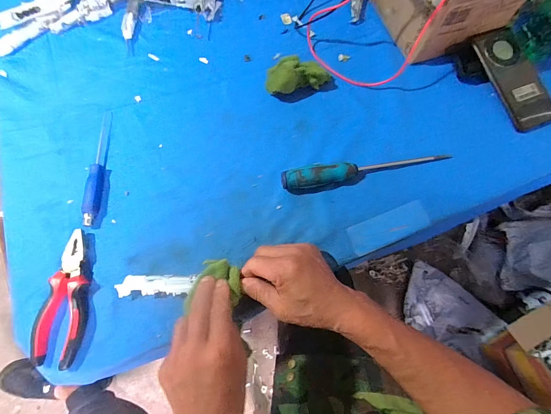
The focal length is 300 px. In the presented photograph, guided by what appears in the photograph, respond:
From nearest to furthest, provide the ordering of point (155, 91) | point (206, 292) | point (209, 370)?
1. point (209, 370)
2. point (206, 292)
3. point (155, 91)

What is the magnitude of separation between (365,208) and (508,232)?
701 millimetres

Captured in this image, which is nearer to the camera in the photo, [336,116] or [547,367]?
[336,116]

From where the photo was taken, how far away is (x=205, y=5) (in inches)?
21.61

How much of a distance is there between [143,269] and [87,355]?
4.45 inches

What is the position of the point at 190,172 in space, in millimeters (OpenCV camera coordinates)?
(-124, -50, 446)

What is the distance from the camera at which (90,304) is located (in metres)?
0.385

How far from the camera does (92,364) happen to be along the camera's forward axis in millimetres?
358

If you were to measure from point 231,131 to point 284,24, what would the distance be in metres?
0.245

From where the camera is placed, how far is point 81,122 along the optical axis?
19.18 inches

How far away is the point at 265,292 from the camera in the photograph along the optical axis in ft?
1.144

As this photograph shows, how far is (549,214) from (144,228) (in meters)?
0.977

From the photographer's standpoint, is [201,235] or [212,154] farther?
[212,154]

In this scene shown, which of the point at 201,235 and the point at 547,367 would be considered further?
the point at 547,367

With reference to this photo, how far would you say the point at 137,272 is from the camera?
0.394m

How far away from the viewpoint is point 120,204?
43.4 cm

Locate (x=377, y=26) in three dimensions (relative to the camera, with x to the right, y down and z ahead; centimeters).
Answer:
(18.5, -32.6, 54.9)

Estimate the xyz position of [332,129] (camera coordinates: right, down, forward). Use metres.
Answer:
(0.093, -0.125, 0.494)

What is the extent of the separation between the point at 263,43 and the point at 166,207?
1.099 ft

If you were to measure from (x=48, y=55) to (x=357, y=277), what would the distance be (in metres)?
0.962

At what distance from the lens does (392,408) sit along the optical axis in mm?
419

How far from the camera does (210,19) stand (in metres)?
0.557

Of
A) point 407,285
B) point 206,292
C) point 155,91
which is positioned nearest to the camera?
point 206,292
